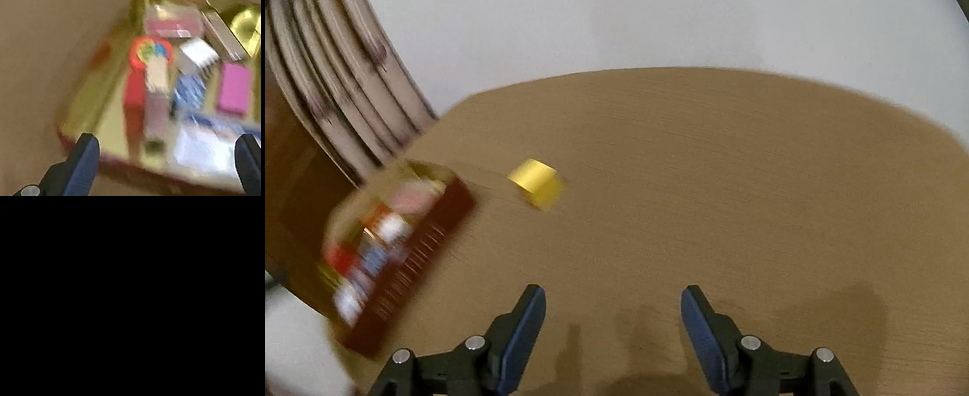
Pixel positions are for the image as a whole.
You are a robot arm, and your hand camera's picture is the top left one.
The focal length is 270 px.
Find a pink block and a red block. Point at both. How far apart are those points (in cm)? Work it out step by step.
Pink block: pixel (235, 88), depth ≈ 27.2 cm
Red block: pixel (135, 88), depth ≈ 25.3 cm
Difference in the image plane ≈ 10.0 cm
Depth difference = 27.2 - 25.3 = 1.9 cm
Total distance = sqrt(difference in the image plane^2 + depth difference^2) = sqrt(10.0^2 + 1.9^2) = 10.2 cm
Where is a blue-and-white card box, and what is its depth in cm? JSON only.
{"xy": [213, 144], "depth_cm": 20.2}
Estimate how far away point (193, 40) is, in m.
0.308
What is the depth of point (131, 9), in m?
0.310
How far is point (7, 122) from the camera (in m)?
0.252
